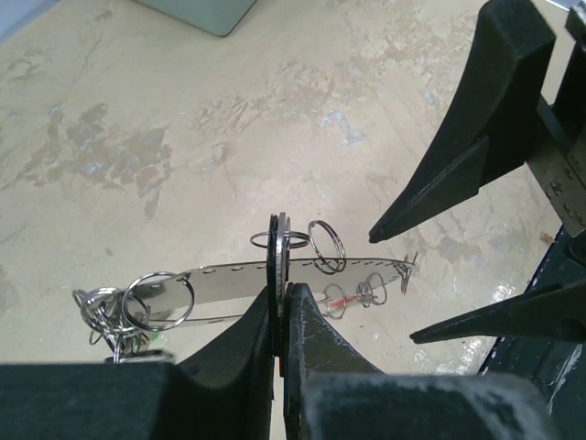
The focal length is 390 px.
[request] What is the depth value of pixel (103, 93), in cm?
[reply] That's 50.0 cm.
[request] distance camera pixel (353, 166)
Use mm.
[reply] The camera is 452 mm from pixel (353, 166).
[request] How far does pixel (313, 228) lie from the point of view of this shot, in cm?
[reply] 42.6 cm or so.
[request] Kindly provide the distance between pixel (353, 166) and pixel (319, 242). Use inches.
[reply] roughly 4.0 in
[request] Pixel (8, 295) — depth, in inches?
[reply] Depth: 16.1 in.
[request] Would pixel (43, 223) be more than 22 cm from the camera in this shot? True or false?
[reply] true
